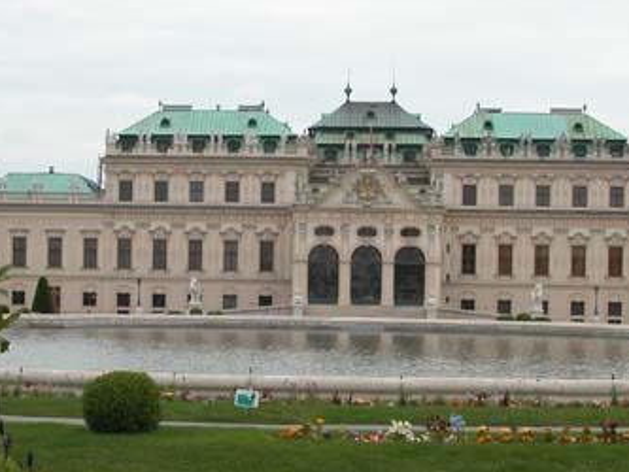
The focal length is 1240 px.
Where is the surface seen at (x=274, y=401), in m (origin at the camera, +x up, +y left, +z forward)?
(-3.62, 0.87, 26.90)

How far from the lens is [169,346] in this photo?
163 ft

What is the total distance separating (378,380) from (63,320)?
38229 mm

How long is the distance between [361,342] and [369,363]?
13.7 metres

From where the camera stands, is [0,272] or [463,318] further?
[463,318]

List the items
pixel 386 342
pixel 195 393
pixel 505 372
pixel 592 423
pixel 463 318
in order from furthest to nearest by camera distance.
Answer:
1. pixel 463 318
2. pixel 386 342
3. pixel 505 372
4. pixel 195 393
5. pixel 592 423

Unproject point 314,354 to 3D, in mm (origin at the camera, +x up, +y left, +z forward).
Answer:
(-4413, 2, 45988)

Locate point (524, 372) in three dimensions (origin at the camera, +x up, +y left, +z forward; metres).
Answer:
(-4.21, -6.42, 37.85)

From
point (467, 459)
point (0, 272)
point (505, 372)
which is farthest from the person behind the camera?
point (505, 372)

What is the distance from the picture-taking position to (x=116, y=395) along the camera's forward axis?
21.3 metres

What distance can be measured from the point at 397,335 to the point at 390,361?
65.3 feet

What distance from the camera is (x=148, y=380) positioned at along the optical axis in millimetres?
21699

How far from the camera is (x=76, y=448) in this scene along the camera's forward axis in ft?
65.9

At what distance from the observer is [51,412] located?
25038 mm

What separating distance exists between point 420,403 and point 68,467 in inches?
400

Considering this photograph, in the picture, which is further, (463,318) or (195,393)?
(463,318)

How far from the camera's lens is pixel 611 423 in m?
22.4

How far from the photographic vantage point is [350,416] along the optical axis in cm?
2431

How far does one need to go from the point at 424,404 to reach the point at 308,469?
8.01m

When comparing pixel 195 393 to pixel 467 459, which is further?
pixel 195 393

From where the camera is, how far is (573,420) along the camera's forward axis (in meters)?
24.0

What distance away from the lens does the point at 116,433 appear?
21295mm

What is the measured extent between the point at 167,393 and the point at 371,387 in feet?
15.0
